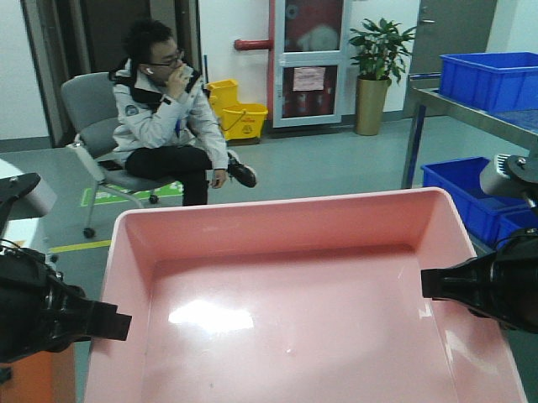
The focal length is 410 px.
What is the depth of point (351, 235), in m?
0.455
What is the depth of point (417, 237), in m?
0.460
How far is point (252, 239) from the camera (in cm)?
45.0
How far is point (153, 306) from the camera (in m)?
0.449
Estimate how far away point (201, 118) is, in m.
2.061
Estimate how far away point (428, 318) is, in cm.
43.0
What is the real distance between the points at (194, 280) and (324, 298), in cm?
14.5
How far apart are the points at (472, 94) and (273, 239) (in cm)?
150.1
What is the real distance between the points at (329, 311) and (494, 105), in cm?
145.8
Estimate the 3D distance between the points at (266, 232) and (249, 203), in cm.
5.6
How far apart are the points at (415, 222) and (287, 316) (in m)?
0.170
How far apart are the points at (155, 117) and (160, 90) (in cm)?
13.9
